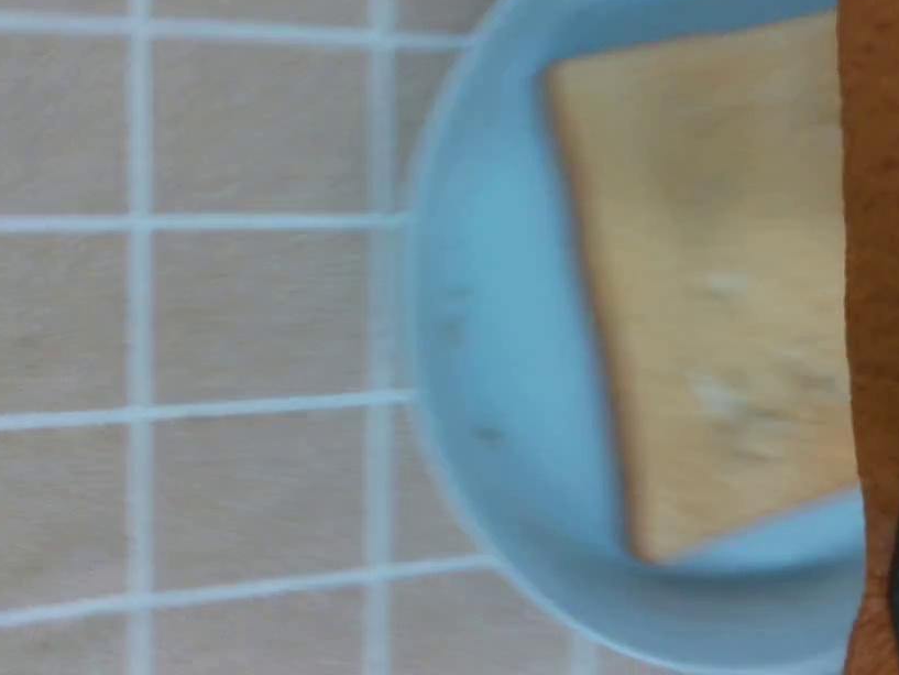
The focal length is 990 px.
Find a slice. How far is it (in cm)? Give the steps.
Pixel: (693, 117)
Edges: (688, 40), (771, 516)
Span in the image = √((771 - 688)² + (516 - 40)²) = 483 px
Physical span ≈ 12.1 cm
Distance = focal length · physical span / span in the image = 990 · 12.1 / 483 = 24.8 cm
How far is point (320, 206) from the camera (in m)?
0.225
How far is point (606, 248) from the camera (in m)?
0.237
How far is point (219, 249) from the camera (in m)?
0.218
